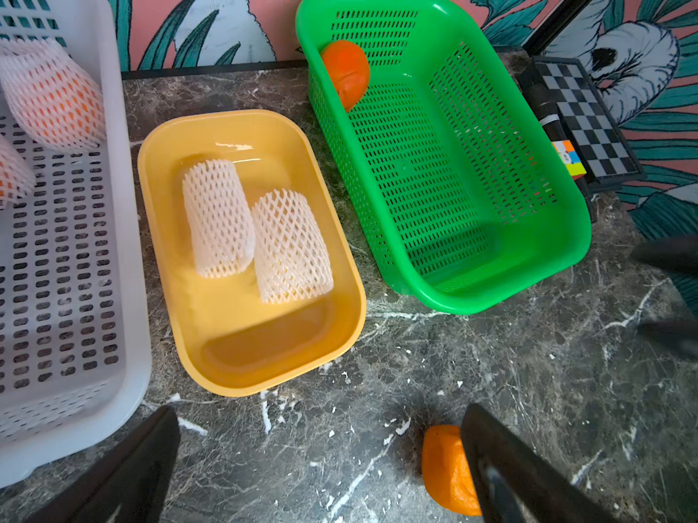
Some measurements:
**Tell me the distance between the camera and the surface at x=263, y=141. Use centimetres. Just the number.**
32.4

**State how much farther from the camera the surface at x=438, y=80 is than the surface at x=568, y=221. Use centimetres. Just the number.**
9.4

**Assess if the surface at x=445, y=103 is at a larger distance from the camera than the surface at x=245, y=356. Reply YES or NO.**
YES.

